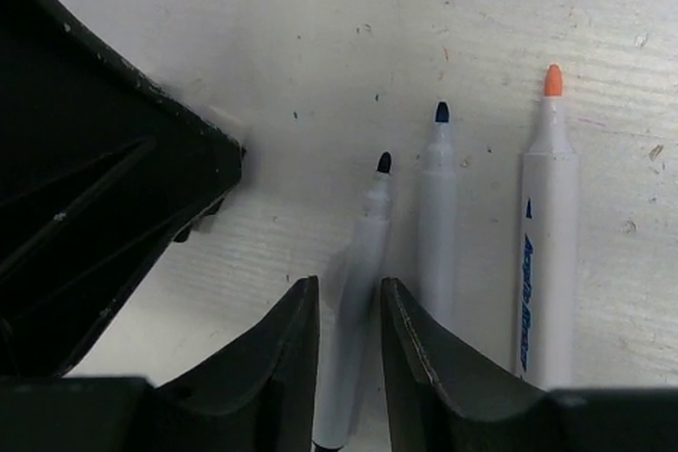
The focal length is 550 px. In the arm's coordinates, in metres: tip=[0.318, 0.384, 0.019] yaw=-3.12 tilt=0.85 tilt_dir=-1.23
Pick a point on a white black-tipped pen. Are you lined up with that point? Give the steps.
White black-tipped pen: pixel (364, 296)
Where the gripper would land if lowered vertically: (351, 271)
Offset right in the picture ≈ 0.004 m
Offset up in the picture ≈ -0.007 m
Picture right, in the arm's axes = (cos(yaw), sin(yaw)) = (cos(-3.12), sin(-3.12)) = (-1.000, -0.022)
Picture up, in the arm's axes = (-sin(yaw), cos(yaw)) = (0.022, -1.000)
Move = offset right × picture right + offset up × picture up = 0.004 × (-1.000, -0.022) + (-0.007) × (0.022, -1.000) = (-0.004, 0.007) m
Goal = tip + move = (0.318, 0.384) + (-0.004, 0.007) = (0.314, 0.391) m
Distance to move = √((-0.004)² + 0.007²) = 0.008 m
Lined up (within 0.02 m)? 0.008 < 0.02, so yes
